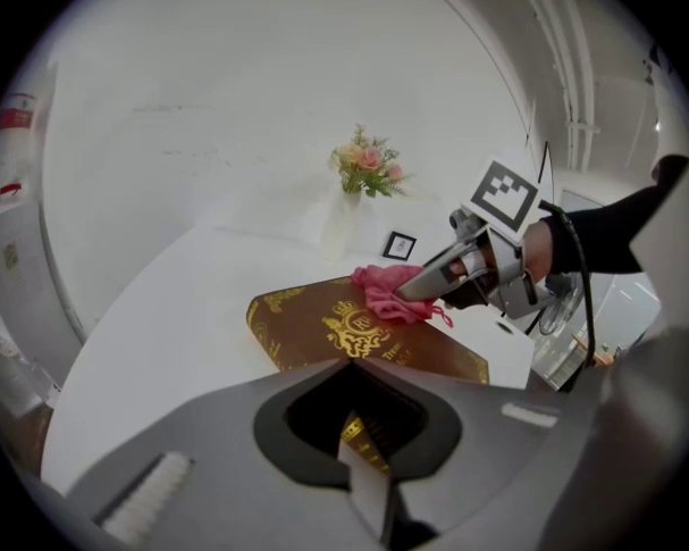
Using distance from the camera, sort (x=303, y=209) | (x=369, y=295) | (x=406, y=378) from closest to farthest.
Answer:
(x=406, y=378)
(x=369, y=295)
(x=303, y=209)

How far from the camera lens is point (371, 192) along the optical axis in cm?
34.5

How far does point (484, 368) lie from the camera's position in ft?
0.47

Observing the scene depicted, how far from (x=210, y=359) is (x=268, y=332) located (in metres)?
0.06

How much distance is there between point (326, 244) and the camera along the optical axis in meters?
0.42

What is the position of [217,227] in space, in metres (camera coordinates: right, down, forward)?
(-0.348, -0.131, 0.396)

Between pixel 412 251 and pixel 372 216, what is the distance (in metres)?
0.29

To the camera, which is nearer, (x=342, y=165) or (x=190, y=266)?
(x=190, y=266)

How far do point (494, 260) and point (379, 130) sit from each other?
21.60 inches

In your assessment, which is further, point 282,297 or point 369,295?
point 369,295

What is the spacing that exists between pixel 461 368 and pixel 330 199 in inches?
20.09

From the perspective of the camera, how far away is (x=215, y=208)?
372 mm

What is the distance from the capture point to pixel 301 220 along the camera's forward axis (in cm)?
49.4

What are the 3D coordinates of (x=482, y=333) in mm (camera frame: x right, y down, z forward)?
(315, 132, 316)

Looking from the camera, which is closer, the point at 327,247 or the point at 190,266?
the point at 190,266

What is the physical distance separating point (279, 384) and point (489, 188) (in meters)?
0.21

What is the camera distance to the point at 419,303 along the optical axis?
7.23 inches

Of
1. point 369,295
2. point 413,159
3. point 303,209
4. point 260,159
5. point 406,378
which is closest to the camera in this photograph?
point 406,378

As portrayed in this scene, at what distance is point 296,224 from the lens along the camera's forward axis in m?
0.49

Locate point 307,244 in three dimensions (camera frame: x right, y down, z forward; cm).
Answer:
(-11.1, -9.1, 49.4)

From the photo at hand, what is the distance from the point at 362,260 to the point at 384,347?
1.336 feet

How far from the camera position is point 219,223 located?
0.39 metres

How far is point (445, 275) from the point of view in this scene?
0.514ft
